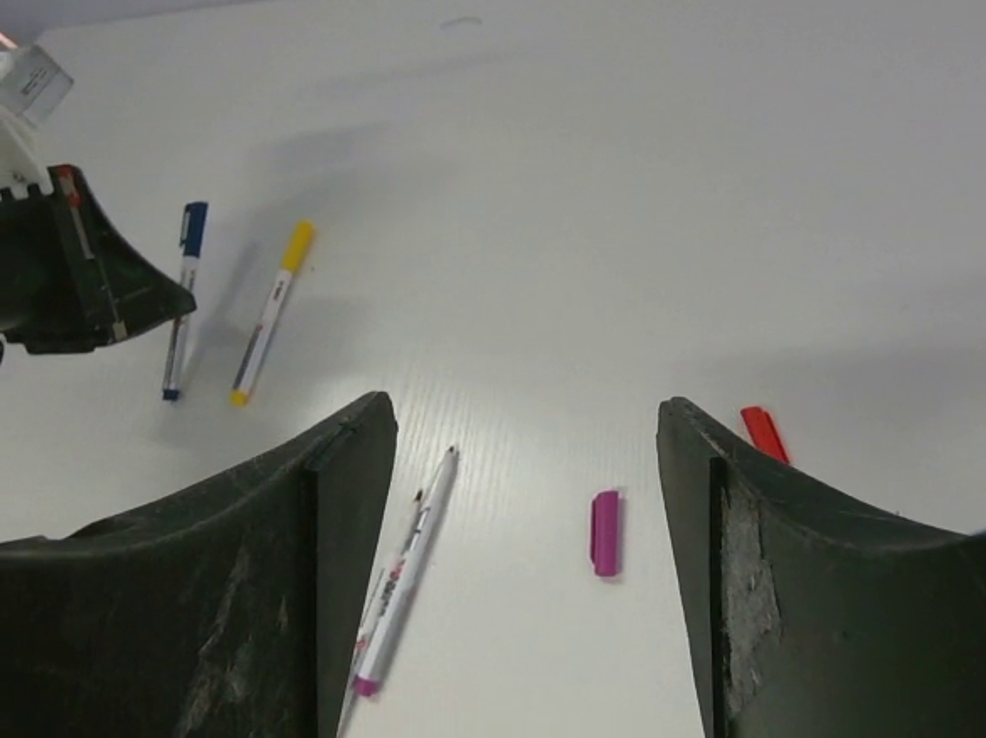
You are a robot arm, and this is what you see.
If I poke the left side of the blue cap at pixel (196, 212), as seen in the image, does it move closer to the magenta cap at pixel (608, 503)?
Yes.

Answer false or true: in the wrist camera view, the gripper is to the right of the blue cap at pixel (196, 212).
True.

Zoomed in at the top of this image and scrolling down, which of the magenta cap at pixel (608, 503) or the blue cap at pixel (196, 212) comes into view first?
The blue cap.

